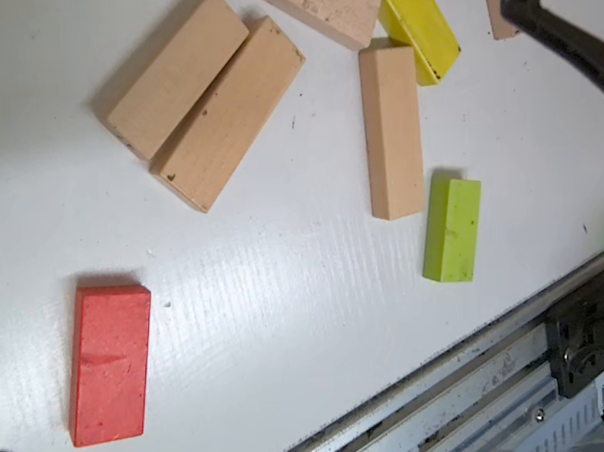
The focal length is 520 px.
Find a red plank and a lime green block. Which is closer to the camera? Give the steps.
Red plank: pixel (112, 311), depth ≈ 21.5 cm
Lime green block: pixel (456, 195), depth ≈ 31.1 cm
Depths: 21.5 < 31.1
Answer: red plank
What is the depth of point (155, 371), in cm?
23.9
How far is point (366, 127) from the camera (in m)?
0.290
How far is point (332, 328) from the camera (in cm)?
28.9
